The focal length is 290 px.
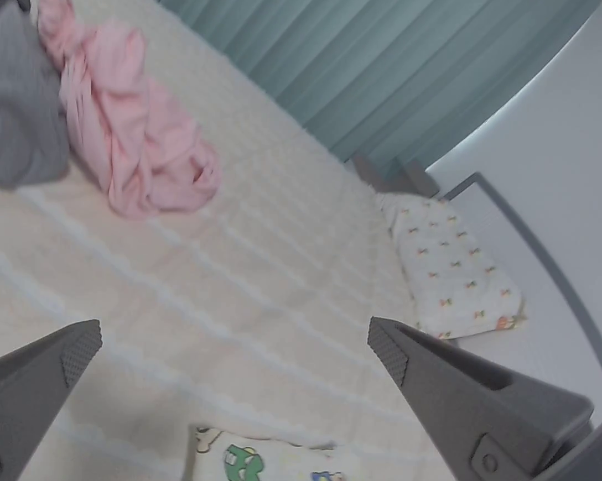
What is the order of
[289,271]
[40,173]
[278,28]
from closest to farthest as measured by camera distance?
1. [40,173]
2. [289,271]
3. [278,28]

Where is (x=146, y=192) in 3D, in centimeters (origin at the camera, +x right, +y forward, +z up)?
(-17.4, 29.0, 5.1)

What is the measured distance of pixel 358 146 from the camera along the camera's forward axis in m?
1.55

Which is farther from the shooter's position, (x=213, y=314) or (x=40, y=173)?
(x=213, y=314)

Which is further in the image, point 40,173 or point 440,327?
point 440,327

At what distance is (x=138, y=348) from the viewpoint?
234 mm

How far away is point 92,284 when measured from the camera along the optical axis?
0.22 metres

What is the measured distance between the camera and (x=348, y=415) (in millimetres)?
417

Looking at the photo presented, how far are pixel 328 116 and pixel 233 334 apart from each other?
1.33m

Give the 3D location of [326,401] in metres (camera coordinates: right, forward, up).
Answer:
(0.043, 0.397, -0.229)

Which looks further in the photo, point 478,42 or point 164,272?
point 478,42

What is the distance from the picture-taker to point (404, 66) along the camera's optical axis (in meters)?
1.25

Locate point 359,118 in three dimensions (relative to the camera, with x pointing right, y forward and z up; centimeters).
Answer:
(32.7, 143.2, 62.7)

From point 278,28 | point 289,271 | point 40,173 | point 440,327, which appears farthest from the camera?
point 278,28

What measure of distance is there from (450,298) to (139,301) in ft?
2.88

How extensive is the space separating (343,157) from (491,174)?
77.1 centimetres

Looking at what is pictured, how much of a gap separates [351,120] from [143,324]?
1446 mm

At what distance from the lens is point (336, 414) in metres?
0.40

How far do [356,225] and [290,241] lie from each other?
380 millimetres

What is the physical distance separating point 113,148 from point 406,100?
1502 millimetres

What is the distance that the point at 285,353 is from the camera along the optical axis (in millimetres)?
386

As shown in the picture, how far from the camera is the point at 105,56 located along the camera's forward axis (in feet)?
0.69

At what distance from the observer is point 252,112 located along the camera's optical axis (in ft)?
2.51
